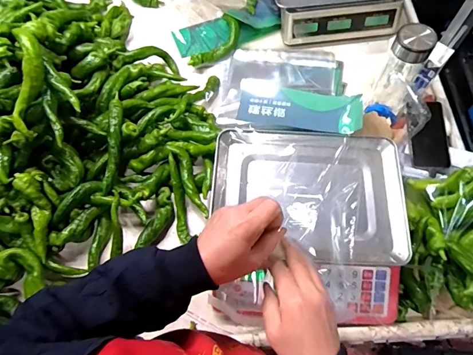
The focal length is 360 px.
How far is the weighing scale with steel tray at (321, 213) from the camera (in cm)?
63.9
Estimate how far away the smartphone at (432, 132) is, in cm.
71.4
